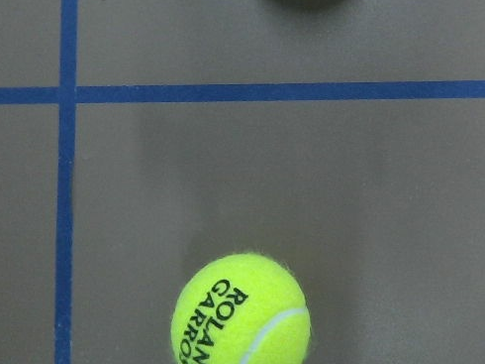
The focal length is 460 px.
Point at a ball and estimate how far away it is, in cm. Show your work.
Pixel: (240, 325)
Edge pixels: (172, 320), (309, 320)
Size in pixels = 309 - 172 = 137 px
Physical size ≈ 6.5 cm
Depth = focal length · physical size / size in pixels = 460 · 6.5 / 137 = 21.8 cm
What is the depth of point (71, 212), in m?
0.270
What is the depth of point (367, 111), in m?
0.267
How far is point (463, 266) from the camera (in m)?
0.264
